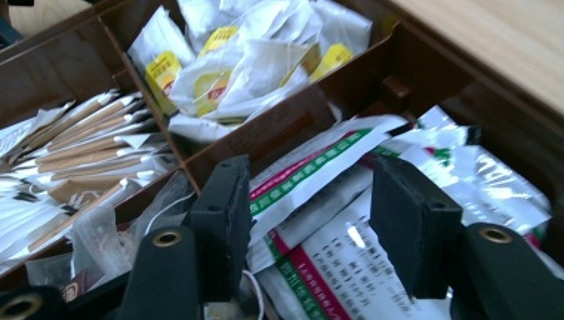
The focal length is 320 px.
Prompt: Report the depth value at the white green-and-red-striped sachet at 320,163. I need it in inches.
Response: 5.1

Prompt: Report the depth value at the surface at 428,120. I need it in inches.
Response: 6.4

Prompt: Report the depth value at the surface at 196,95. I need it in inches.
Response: 6.6

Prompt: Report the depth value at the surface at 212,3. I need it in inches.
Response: 8.1

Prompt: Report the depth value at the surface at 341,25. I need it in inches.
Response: 7.0

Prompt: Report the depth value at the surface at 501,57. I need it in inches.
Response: 8.2

